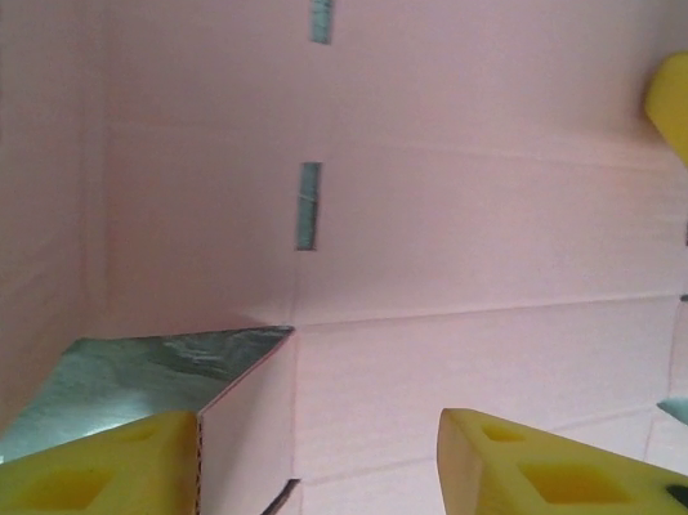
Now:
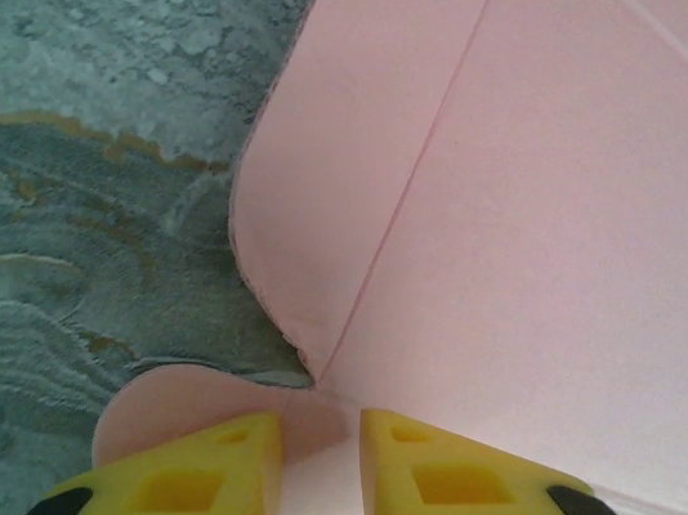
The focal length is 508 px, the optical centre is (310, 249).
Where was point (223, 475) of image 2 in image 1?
on the gripper
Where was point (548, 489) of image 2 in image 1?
on the gripper
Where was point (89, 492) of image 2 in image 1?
on the gripper
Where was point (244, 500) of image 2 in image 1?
on the gripper
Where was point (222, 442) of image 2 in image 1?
on the gripper
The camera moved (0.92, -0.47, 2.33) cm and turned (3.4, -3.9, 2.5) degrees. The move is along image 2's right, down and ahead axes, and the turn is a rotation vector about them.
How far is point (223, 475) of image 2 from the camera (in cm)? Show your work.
Same point in image 1: it moves with the camera, so can't triangulate
Depth ≈ 6.8 cm
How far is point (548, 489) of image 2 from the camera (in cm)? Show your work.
Same point in image 1: it moves with the camera, so can't triangulate
Depth ≈ 6.2 cm
